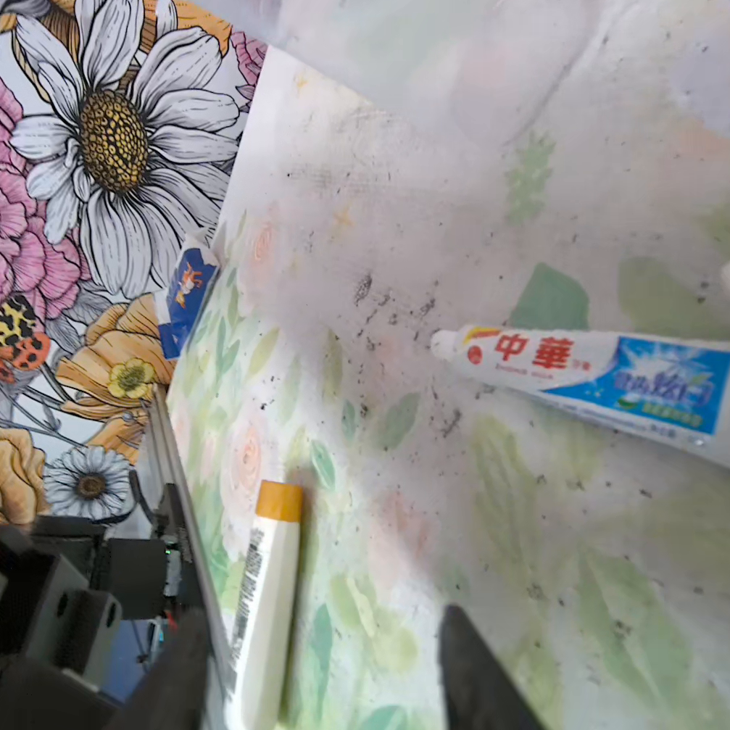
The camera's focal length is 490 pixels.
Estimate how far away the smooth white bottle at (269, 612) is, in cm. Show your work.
True span ≈ 3.1 cm
Edges: (237, 608), (291, 615)
Span in pixels = √((291 - 237)² + (615 - 608)²) = 54 px
Distance from the camera = focal length × true span / span in pixels = 490 × 3.1 / 54 = 28.1 cm
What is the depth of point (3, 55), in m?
0.520
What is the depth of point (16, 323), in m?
0.621
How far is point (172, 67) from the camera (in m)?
0.587
